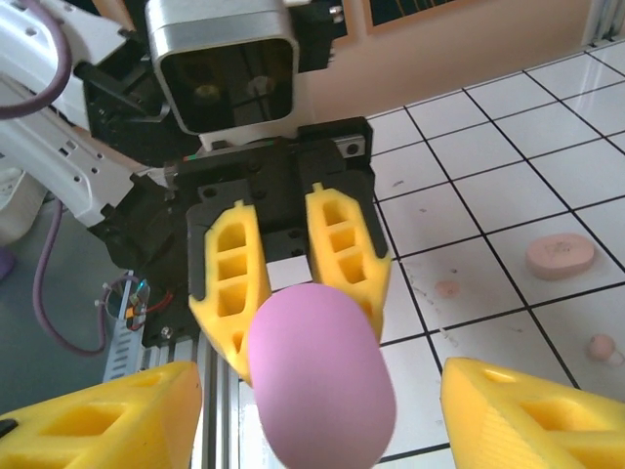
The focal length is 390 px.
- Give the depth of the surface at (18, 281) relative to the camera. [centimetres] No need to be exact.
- about 61 cm
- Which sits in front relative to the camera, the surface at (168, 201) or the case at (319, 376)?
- the case at (319, 376)
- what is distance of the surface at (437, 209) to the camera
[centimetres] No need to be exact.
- about 48 cm
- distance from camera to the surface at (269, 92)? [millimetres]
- about 127 mm
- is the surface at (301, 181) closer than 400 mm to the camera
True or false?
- true
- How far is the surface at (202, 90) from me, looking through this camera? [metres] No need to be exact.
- about 0.12 m
